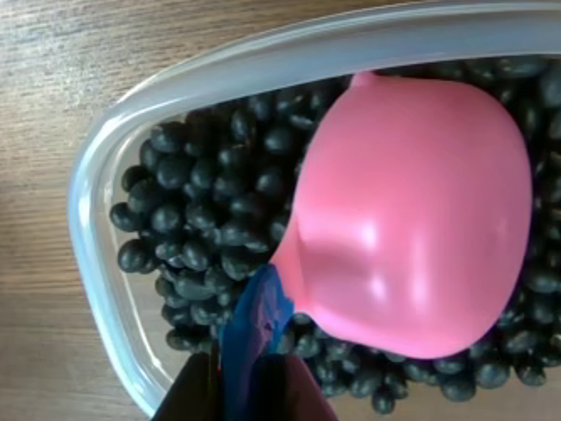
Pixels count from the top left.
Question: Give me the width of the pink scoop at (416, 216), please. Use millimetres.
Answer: 57 millimetres

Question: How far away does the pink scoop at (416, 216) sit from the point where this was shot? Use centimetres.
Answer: 12 centimetres

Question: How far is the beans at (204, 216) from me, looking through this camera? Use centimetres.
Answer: 15 centimetres

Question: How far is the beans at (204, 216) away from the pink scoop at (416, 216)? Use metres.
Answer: 0.06 metres

